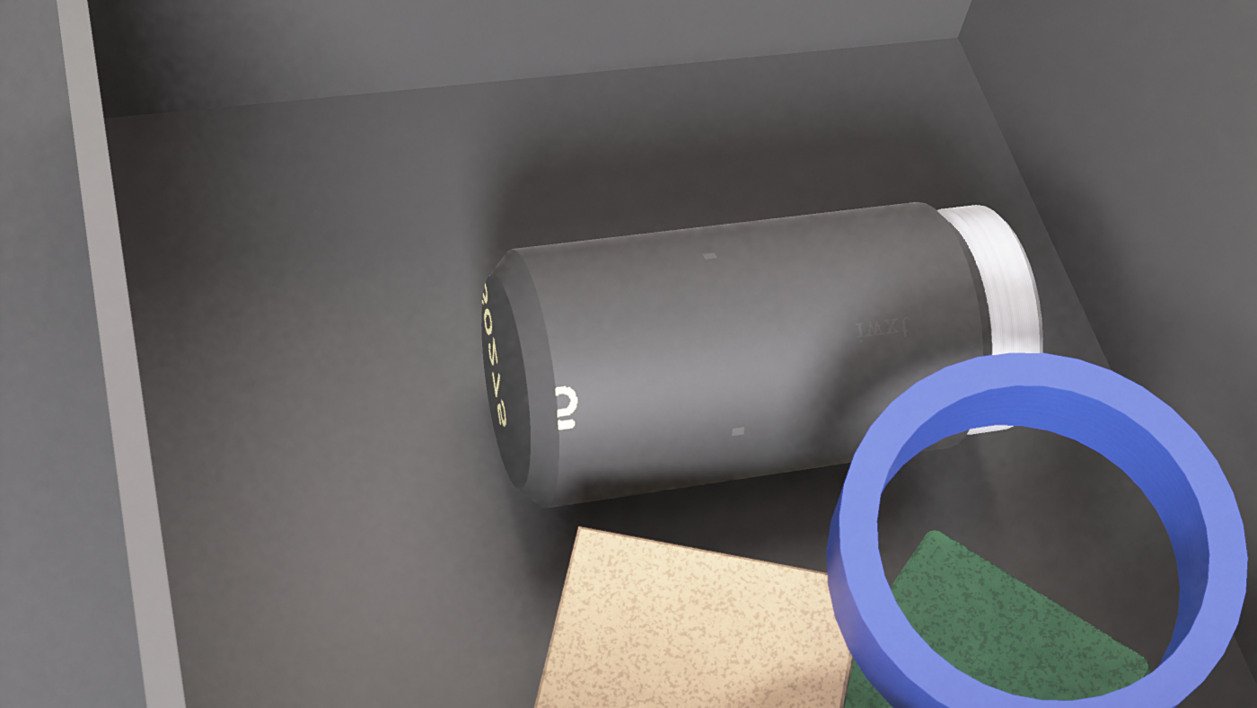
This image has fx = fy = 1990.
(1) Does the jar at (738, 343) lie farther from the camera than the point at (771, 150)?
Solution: nope
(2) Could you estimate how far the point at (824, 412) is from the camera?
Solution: around 52.5 cm
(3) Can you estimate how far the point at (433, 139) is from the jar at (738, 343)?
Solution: around 15.7 cm
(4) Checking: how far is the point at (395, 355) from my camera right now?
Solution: around 57.7 cm
